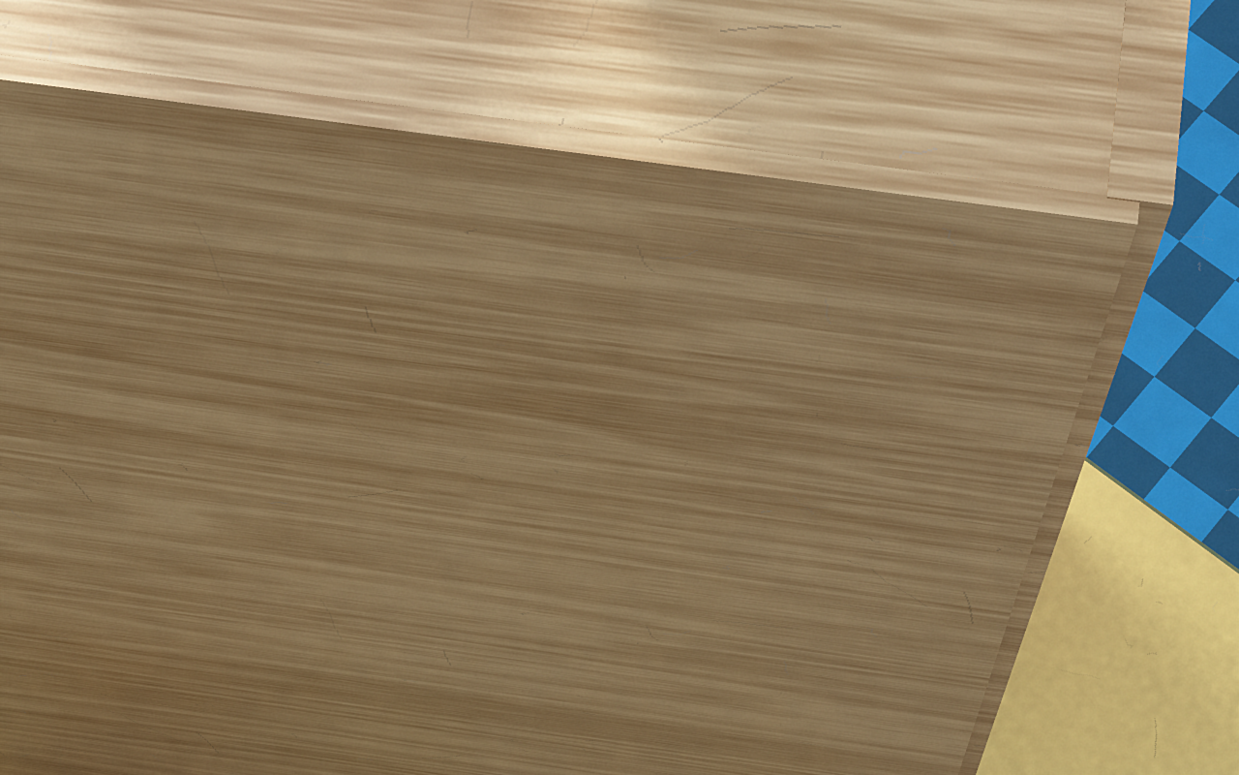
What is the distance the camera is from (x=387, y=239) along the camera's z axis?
1.473ft

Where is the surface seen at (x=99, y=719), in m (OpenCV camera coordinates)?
(-0.132, 0.084, 0.732)

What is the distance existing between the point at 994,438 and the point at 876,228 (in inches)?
2.96

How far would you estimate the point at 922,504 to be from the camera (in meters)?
0.52

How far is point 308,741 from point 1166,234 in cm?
104.4

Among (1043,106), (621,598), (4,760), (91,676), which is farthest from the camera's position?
(4,760)

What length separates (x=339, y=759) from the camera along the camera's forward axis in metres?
0.73

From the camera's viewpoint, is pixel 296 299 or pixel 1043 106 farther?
pixel 296 299

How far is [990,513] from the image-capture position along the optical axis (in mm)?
515

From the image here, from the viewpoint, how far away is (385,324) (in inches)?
18.85

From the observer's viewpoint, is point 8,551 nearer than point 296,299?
No

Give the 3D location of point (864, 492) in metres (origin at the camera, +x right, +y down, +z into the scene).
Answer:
(0.044, 0.019, 0.514)

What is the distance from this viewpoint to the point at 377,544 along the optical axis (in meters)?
0.58

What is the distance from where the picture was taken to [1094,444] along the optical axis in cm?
162.1

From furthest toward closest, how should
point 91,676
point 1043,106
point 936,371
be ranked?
point 91,676 > point 936,371 > point 1043,106

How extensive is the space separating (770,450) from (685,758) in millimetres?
196

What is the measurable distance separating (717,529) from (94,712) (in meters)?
0.24

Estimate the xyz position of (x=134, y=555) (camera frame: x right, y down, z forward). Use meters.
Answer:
(-0.102, 0.035, 0.609)

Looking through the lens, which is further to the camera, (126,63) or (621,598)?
(621,598)

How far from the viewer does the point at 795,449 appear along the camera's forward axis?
1.643ft

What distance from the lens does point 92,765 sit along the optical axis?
77.6 centimetres

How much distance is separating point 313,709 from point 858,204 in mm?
317

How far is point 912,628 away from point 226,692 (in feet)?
0.63
